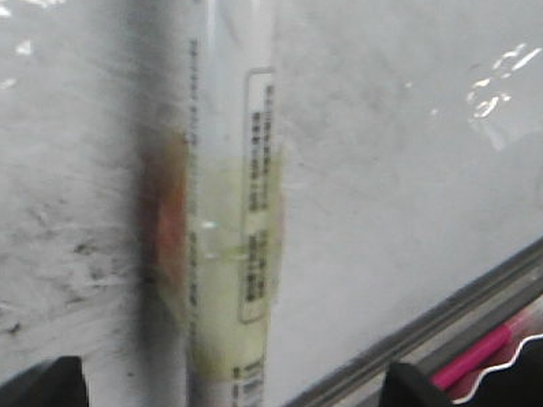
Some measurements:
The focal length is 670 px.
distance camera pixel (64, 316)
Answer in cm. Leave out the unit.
12.7

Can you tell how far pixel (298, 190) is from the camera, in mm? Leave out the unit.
158

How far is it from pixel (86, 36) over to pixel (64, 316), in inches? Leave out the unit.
2.0

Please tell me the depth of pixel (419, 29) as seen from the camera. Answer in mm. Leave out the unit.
170

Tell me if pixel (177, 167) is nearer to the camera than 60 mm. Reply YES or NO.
NO

